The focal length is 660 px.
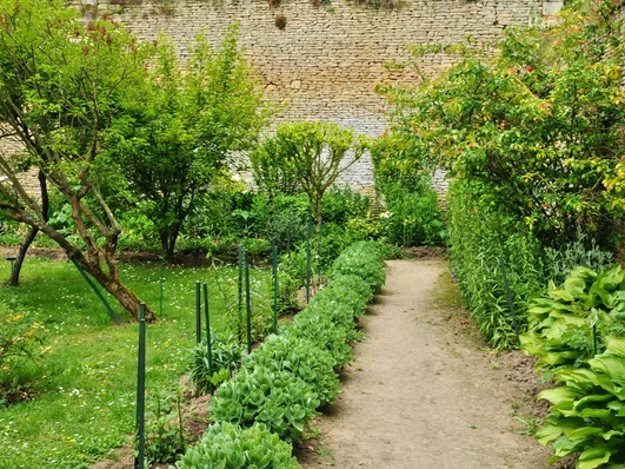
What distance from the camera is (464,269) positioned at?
27.8 feet

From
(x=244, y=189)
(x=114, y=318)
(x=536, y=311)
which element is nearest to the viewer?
(x=536, y=311)

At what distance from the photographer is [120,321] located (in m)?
7.60

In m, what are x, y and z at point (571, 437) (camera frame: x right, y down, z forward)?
(1.46, 1.14, 3.68)

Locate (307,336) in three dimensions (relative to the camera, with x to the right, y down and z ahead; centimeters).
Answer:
(-4, 86, 551)

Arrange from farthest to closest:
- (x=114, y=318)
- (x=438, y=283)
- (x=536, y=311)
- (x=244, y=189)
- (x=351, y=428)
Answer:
(x=244, y=189)
(x=438, y=283)
(x=114, y=318)
(x=536, y=311)
(x=351, y=428)

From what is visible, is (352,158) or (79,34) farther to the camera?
(352,158)

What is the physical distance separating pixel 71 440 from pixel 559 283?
5.02 m

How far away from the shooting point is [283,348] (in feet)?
16.1

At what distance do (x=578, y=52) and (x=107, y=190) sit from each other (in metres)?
7.04

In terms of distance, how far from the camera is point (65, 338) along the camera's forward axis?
22.4ft

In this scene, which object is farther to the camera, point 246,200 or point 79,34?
point 246,200

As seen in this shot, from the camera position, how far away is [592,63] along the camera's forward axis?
7854mm

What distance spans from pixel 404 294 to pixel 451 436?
16.0 feet

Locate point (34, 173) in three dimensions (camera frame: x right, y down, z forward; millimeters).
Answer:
(-6968, -1521, 16456)

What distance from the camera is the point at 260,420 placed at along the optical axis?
3966 mm

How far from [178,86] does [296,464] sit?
981cm

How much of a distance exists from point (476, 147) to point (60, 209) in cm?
985

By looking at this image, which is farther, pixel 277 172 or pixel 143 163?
pixel 277 172

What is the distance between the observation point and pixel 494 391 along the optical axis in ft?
18.0

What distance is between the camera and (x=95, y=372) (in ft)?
18.6

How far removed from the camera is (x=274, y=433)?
3872 mm

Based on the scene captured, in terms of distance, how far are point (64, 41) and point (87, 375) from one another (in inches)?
153
